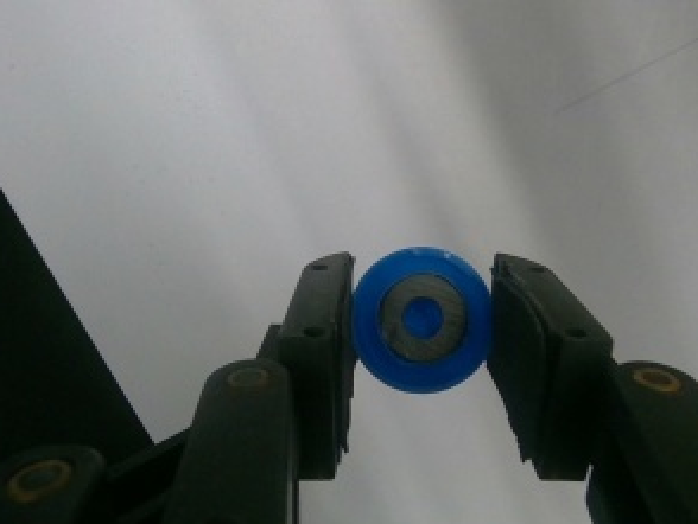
Judging by the image, how wide do you think the blue disc is? Use centimeters.
2.4 cm
